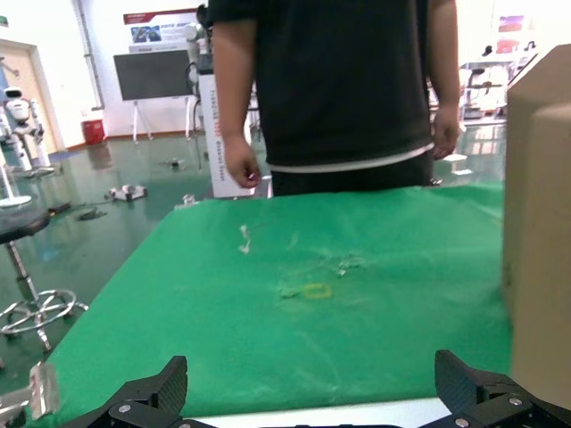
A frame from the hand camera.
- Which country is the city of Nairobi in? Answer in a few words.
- Kenya
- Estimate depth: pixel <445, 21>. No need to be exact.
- 78 cm
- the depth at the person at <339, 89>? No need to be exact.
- 75 cm
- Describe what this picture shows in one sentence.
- A person in dark clothes stands behind a table covered in green, with a cardboard box on the right and black gripper parts at the bottom edge.
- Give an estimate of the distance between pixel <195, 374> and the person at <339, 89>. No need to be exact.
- 63 cm
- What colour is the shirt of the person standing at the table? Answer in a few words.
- Black
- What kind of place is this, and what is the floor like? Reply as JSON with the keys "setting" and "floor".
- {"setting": "indoor lab or workshop with robots", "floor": "shiny dark green"}
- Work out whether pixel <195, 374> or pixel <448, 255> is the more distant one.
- pixel <448, 255>
